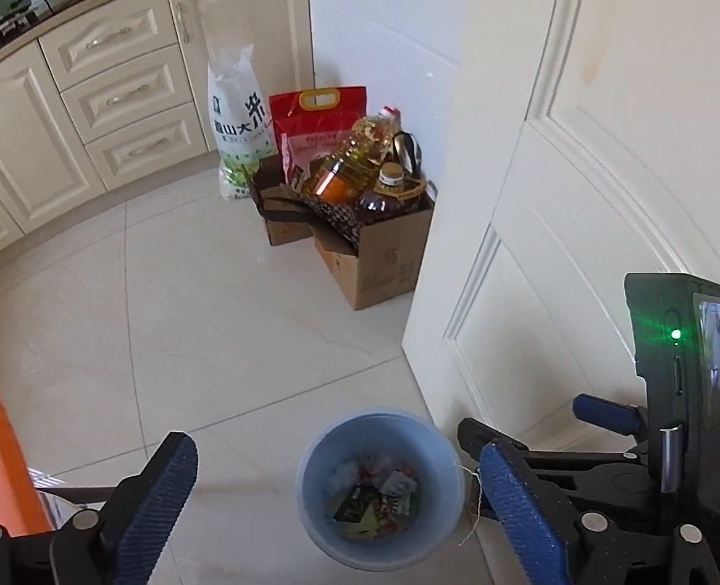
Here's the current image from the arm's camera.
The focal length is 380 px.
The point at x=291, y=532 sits 27.0 in from the camera.
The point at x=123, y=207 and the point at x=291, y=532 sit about 48.9 in from each other.
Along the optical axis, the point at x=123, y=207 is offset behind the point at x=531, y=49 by 38.5 in.
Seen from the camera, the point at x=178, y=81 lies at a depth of 40.0 in.
